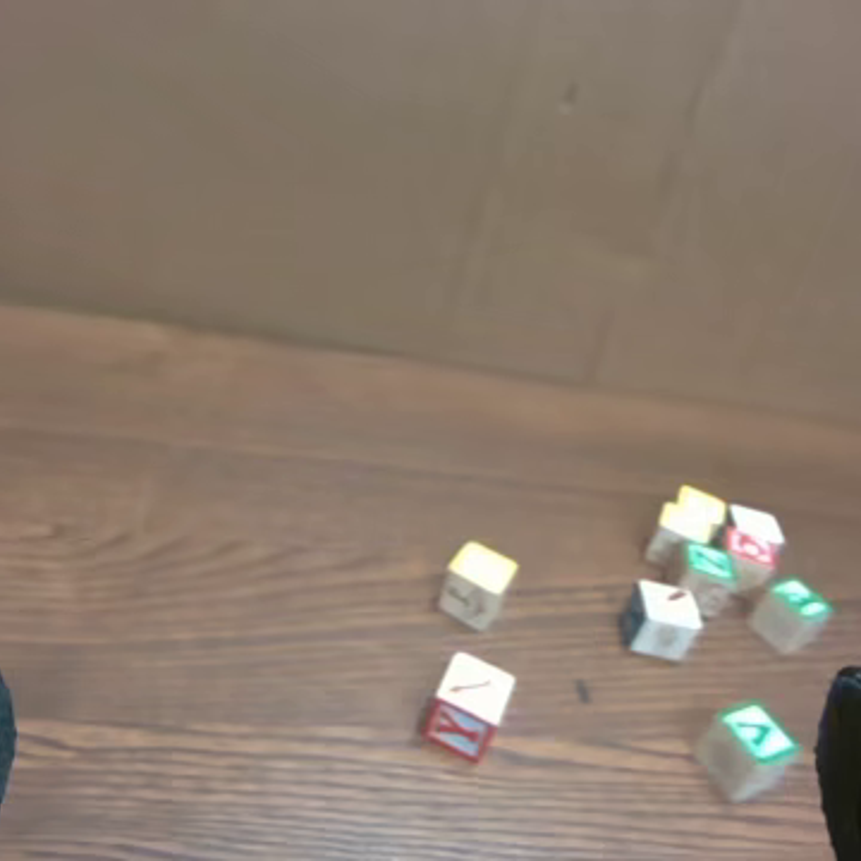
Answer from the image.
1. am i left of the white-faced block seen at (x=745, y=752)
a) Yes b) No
a
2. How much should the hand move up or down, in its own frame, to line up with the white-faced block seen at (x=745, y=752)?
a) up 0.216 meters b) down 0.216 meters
b
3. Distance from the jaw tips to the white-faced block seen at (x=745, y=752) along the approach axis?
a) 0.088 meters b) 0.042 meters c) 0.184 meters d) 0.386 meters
c
